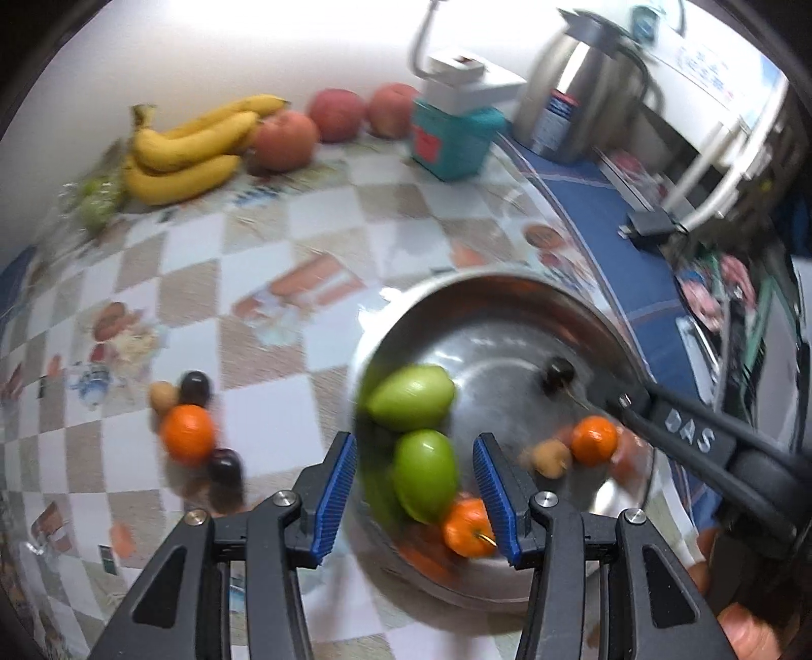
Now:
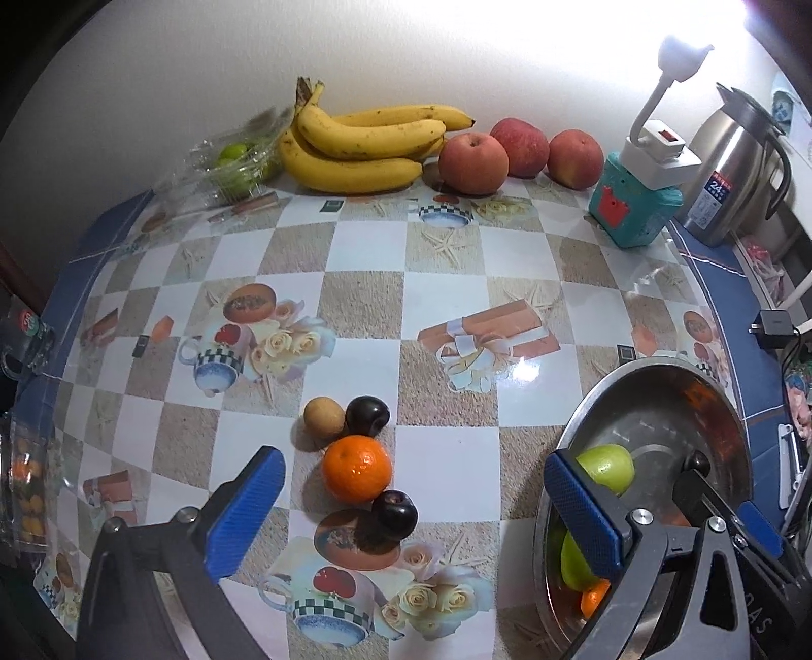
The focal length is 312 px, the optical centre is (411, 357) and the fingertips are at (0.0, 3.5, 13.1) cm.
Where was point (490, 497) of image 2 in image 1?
[311, 440]
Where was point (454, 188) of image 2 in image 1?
[268, 168]
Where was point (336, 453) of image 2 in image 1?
[167, 425]
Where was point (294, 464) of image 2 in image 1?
[155, 448]
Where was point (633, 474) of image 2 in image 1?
[452, 392]
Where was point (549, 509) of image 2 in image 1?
[355, 438]
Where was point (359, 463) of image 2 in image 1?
[181, 427]
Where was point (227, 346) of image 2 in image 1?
[98, 363]
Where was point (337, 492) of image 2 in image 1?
[178, 460]
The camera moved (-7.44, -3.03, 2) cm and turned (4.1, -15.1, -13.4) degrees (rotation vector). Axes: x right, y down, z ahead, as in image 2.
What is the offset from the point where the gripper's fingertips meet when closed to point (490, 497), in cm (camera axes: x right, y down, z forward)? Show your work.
Match in image 1: (311, 440)
Lens distortion: too large to triangulate
Estimated depth ≈ 17.6 cm
Right of the camera ≈ 4.9 cm
Down from the camera ≈ 8.7 cm
Offset = (right, down, depth) - fingertips = (4.9, 8.7, 17.6) - (0.0, 3.5, 13.1) = (4.9, 5.2, 4.5) cm
Is that point where the fingertips would close? no
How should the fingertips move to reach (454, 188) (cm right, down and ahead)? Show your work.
Match in image 1: (268, 168)
Lens distortion: too large to triangulate
Estimated depth ≈ 28.8 cm
Right of the camera ≈ 4.5 cm
Down from the camera ≈ -17.6 cm
Offset = (right, down, depth) - fingertips = (4.5, -17.6, 28.8) - (0.0, 3.5, 13.1) = (4.5, -21.1, 15.7) cm
Is that point where the fingertips would close? no
